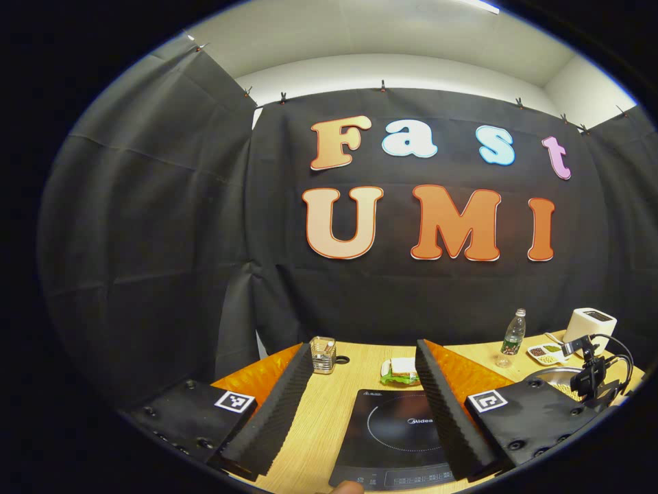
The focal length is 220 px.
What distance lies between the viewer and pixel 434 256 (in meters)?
0.744

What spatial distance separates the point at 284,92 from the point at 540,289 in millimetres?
1908

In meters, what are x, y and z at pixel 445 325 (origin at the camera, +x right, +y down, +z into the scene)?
(0.435, 0.344, 0.698)

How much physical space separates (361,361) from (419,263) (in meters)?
0.449

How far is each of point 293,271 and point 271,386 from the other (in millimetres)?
846

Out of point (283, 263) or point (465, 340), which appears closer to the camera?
point (465, 340)

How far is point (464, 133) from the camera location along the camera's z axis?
765 millimetres

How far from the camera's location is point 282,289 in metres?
0.956

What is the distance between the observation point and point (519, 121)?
66.5 cm

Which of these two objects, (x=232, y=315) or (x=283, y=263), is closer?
(x=232, y=315)

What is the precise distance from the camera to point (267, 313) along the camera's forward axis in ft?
2.972

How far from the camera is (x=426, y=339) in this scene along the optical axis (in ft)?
2.334

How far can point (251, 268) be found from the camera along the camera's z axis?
0.932 meters

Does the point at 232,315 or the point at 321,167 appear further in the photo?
the point at 321,167

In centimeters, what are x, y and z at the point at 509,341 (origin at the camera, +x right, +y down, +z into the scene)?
(54.1, 33.6, 44.1)

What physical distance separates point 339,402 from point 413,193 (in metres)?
0.831

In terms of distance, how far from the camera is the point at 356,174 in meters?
0.891

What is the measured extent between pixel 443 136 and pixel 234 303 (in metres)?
1.211

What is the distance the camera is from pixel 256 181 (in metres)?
1.019

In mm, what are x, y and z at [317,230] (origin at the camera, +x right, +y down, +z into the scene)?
(-48, -76, 910)

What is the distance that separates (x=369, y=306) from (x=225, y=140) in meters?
1.053
